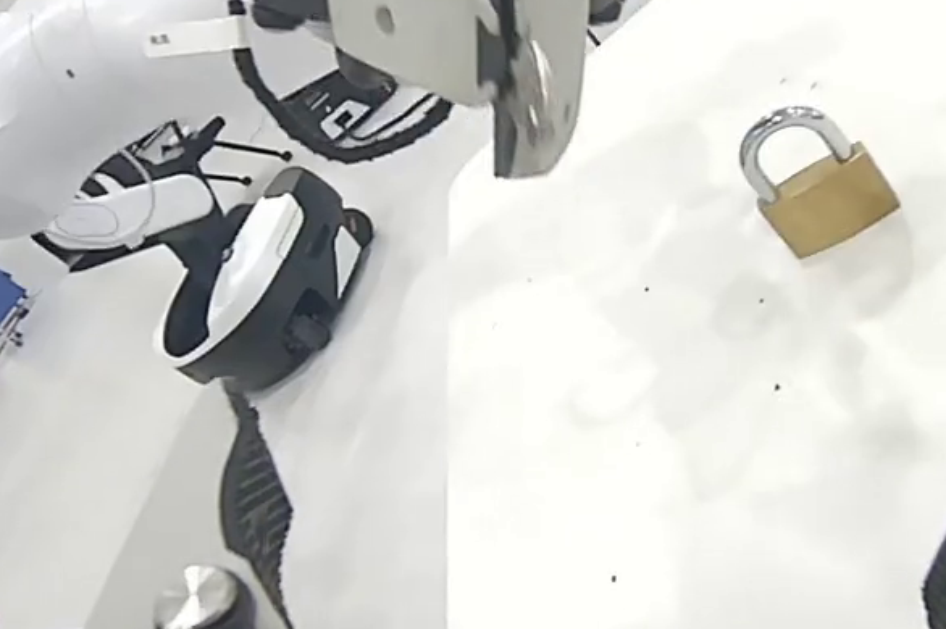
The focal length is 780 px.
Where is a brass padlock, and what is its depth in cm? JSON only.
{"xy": [840, 195], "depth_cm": 28.8}
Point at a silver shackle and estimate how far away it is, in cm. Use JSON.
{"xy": [819, 124], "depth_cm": 27.7}
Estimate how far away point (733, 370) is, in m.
0.300
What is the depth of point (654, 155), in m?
0.435
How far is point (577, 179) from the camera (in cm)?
47.9
